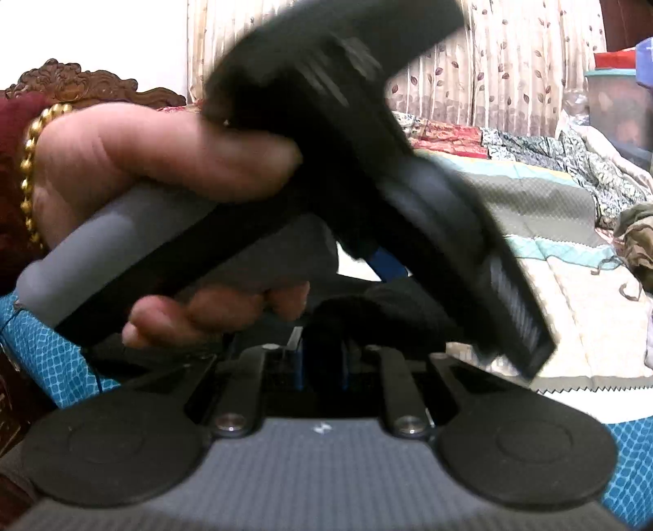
Does pixel [89, 262] sit beyond the 5 inches mark from the camera? Return a boolean.
=> false
Does pixel [360, 381] sit beyond the 6 inches mark from the camera? Return a boolean.
=> false
Does pixel [534, 125] sit beyond the 90 inches mark from the camera? Return a boolean.
=> false
Does pixel [137, 387] sit beyond the 3.5 inches mark from the camera? Return a boolean.
=> false
Does pixel [101, 260] sit beyond the 7 inches mark from the camera? Return a boolean.
=> false
